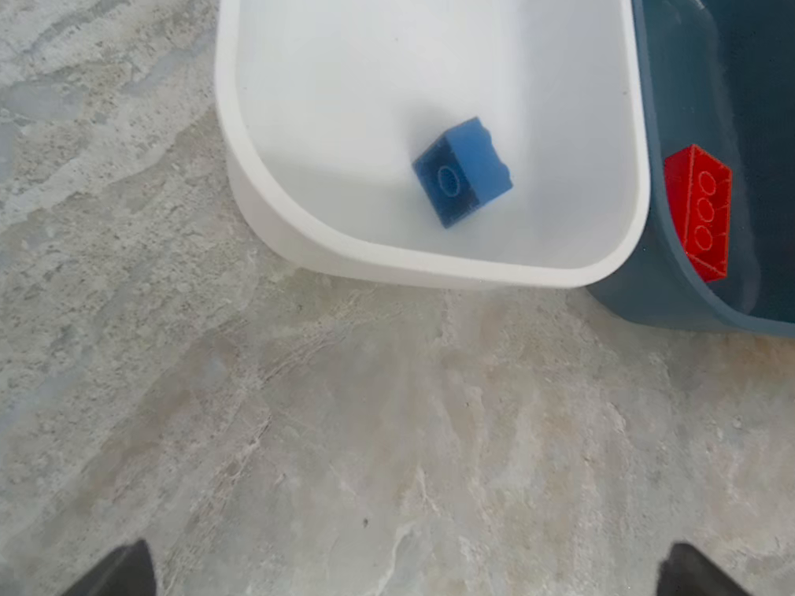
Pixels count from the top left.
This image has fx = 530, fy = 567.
Is the end effector offset to the right relative to the blue lego at (460, 170)?
nope
Hey, if I want the gripper to keep clear of the blue lego at (460, 170), should it head down or up in the picture?
down
